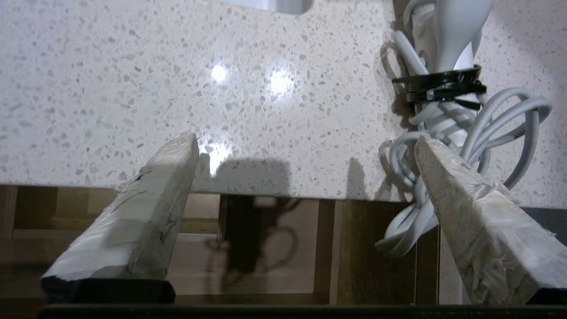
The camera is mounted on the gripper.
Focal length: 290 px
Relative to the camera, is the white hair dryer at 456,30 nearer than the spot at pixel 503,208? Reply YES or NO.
NO
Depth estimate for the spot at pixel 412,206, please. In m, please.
about 0.216m
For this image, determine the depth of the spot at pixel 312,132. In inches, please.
about 8.3in
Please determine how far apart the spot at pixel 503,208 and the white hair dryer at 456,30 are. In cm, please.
about 13.6cm
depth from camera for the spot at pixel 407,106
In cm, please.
about 22.9cm
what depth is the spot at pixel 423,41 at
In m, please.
about 0.200m
